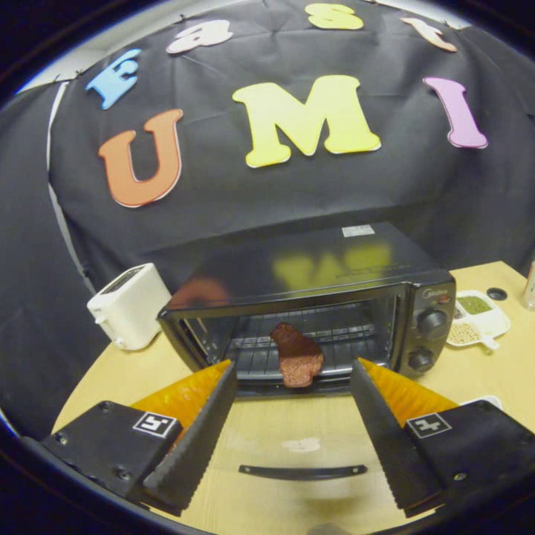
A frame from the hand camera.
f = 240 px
(1) In this picture, how far from the camera is the dark cap near (497, 293) (cm)?
Solution: About 38.6 centimetres.
(2) Looking at the food near (296, 356), how wide is it (cm)?
Solution: About 5.5 centimetres.
(3) Camera distance of the toaster oven near (329, 298) (cm)?
Solution: I'd estimate 21.1 centimetres.
(4) please estimate depth for the food near (296, 356)
In cm, please.
Solution: 29.1 centimetres from the camera.
(5) Depth to the white toaster near (128, 306), please. In cm, please.
Solution: 41.8 centimetres.
